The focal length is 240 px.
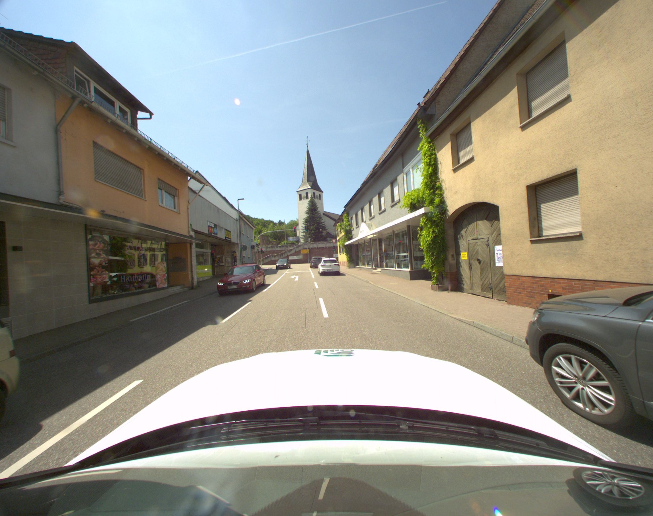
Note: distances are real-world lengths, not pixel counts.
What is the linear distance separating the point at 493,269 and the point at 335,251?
57.6 metres

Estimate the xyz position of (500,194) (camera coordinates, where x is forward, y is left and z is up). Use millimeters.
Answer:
(6562, -4540, 1647)

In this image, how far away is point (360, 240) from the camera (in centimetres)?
2234

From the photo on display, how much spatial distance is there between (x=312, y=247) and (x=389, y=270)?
158 ft

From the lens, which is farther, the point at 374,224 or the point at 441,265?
the point at 374,224

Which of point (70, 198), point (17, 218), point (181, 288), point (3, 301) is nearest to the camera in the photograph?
point (3, 301)

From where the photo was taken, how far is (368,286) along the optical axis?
12.4 meters

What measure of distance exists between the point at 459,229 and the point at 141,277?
42.7 ft

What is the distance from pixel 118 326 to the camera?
676 centimetres

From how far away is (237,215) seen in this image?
27.1 metres

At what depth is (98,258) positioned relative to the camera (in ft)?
26.3

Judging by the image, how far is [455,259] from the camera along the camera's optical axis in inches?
367

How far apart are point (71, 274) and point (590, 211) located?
12590 mm

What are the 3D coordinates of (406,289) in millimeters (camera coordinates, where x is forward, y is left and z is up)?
(10510, -3237, -1391)

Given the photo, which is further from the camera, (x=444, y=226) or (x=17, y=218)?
(x=444, y=226)

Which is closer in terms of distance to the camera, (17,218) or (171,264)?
(17,218)

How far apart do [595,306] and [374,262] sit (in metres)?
18.3

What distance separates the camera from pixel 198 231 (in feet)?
53.5

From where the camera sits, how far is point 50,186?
668cm

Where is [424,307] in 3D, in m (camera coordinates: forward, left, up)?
(7.10, -2.72, -1.45)

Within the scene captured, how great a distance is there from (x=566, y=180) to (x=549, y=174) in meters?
0.33

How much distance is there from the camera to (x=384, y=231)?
15.5 m

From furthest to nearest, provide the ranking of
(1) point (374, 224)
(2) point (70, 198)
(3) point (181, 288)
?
(1) point (374, 224) > (3) point (181, 288) > (2) point (70, 198)
